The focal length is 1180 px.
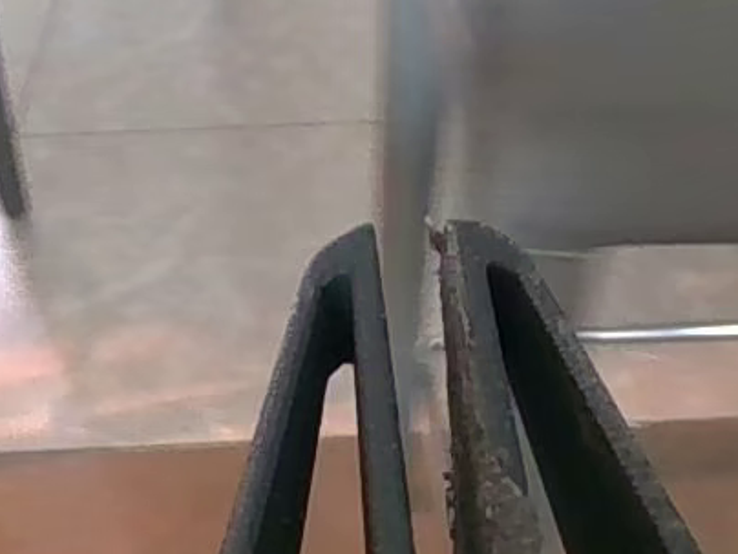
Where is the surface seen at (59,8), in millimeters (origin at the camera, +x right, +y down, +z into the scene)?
(-493, -425, 1843)

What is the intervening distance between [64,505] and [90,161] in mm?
581

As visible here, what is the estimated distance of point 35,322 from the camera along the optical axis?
46.82 inches

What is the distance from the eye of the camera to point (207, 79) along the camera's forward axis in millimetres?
1640

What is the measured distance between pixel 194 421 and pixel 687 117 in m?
0.787

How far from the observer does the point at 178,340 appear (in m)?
1.169

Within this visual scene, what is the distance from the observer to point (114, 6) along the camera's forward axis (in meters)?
1.844

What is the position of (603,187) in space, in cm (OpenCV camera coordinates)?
(7.2, -2.8, 36.5)

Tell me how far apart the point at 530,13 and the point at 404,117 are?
43.0 centimetres

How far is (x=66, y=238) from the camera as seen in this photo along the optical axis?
1.314m

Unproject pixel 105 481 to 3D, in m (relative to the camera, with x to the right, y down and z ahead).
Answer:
(-0.231, 0.179, 1.009)

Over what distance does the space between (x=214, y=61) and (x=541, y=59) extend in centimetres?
139.5

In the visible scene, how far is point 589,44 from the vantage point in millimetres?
337

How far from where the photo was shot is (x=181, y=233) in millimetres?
1323

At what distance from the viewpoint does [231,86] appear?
5.312 ft

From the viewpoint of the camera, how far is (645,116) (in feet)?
1.151
